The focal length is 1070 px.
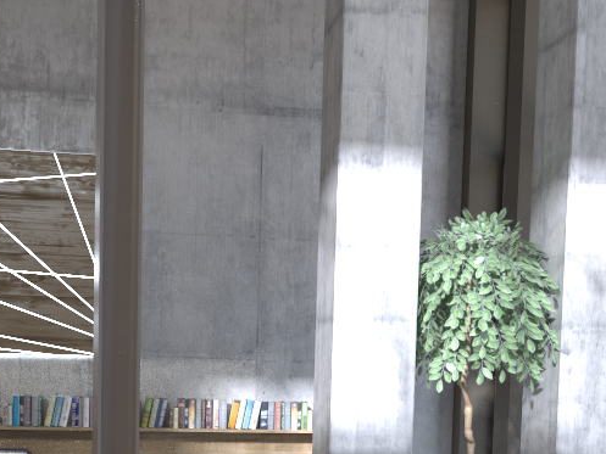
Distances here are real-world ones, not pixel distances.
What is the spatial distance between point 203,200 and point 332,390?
12.0 feet

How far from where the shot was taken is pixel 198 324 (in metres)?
8.32

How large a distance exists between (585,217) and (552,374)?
79 cm

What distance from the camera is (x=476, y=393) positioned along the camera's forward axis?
8.46 meters

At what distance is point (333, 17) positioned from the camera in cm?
543

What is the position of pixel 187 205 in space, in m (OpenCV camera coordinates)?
(-0.89, -0.16, 8.40)

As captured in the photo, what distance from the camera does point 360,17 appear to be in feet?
17.1

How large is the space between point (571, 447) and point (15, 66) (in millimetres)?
5160

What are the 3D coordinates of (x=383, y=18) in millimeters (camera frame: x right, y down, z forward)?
(378, -953, 5216)

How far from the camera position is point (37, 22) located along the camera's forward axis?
835 centimetres

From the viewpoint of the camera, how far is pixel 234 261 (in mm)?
8417

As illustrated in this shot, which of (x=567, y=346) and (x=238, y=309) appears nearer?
(x=567, y=346)

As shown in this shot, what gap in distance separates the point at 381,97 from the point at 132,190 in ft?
12.1

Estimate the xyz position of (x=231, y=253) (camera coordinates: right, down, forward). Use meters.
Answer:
(-0.56, 0.22, 8.42)

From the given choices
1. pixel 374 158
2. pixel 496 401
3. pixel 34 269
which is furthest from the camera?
pixel 34 269

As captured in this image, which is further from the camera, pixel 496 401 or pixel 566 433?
pixel 496 401

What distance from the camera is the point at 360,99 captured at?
203 inches

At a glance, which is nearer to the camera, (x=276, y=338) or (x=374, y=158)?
(x=374, y=158)

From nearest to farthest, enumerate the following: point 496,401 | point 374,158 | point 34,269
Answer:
point 374,158
point 496,401
point 34,269

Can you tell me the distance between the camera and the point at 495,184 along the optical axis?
8.63m

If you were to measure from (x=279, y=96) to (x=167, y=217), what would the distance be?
1.28 meters

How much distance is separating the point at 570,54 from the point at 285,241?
11.6 feet

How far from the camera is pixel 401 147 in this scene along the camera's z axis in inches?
204
